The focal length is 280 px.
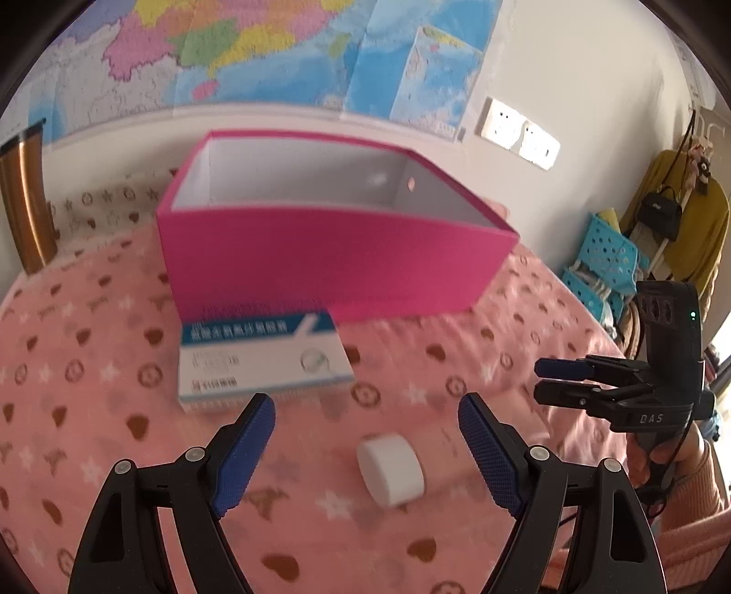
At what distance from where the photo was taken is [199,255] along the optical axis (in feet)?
0.468

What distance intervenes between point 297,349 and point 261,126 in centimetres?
32.5

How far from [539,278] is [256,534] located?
51.5 centimetres

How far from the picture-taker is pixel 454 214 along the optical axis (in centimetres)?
30.7

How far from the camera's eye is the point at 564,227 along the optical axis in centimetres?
65.2

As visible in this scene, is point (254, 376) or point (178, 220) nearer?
point (178, 220)

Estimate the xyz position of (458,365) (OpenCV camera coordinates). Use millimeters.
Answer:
(81, 39, 237)

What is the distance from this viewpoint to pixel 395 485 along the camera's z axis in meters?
0.126

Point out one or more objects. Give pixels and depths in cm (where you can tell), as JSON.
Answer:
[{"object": "open pink box", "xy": [329, 265], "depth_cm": 18.6}, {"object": "pink patterned blanket", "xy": [92, 365]}, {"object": "squat white plastic cylinder", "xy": [391, 469], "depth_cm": 13.1}, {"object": "white wall", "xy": [562, 60]}, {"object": "colourful map", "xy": [256, 50]}, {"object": "flat white-blue cardboard carton", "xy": [260, 360], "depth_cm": 17.1}]

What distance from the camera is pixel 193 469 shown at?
6.0 cm

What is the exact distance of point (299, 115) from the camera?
1.009 ft

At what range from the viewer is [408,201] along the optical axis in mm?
390

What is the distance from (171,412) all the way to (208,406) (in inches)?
1.16

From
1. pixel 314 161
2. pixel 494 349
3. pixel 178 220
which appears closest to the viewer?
pixel 178 220

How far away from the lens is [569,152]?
466 millimetres

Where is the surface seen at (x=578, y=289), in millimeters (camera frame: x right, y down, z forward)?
(700, -102, 739)

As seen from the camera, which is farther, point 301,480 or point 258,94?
point 258,94

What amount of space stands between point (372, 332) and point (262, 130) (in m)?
0.288
